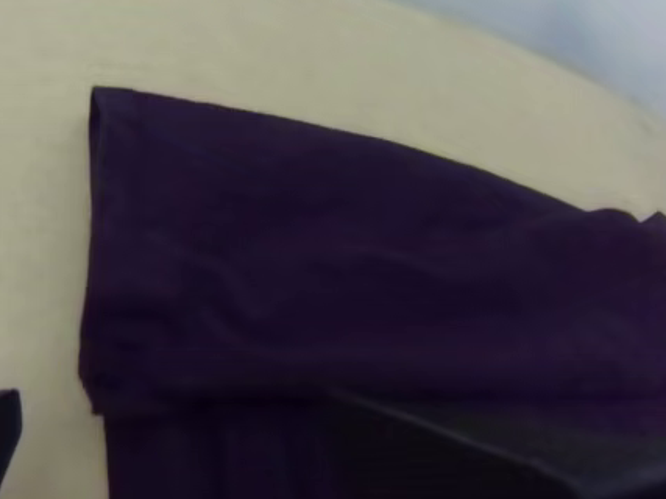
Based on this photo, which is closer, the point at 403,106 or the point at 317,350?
the point at 317,350

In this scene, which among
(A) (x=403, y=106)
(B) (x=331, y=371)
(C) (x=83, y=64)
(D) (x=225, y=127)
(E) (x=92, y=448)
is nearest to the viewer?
(E) (x=92, y=448)

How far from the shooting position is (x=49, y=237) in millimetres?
169

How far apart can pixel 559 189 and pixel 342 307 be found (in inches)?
9.30

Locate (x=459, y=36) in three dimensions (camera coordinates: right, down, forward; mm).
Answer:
(116, -175, 424)

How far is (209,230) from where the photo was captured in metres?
0.173

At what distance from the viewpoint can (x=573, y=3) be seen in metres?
0.604

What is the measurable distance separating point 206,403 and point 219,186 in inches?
2.96

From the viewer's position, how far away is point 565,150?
392mm

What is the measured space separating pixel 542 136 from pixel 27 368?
1.219 feet

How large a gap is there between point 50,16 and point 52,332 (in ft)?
0.598

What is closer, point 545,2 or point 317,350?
point 317,350

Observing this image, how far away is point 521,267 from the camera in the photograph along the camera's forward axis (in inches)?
9.27

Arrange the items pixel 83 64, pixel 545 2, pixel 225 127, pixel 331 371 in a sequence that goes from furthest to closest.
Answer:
pixel 545 2 > pixel 83 64 > pixel 225 127 > pixel 331 371

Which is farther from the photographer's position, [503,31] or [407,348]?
[503,31]

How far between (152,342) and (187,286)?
2.1 cm

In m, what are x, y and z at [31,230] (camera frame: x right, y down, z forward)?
(-0.104, -0.008, 0.167)

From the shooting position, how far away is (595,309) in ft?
0.829

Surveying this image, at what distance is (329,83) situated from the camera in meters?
0.294

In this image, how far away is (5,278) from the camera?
153 mm

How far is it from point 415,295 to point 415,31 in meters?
0.268

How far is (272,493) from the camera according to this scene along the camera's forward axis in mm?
146

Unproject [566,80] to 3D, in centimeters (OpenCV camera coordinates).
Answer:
(24.9, -16.7, 49.7)
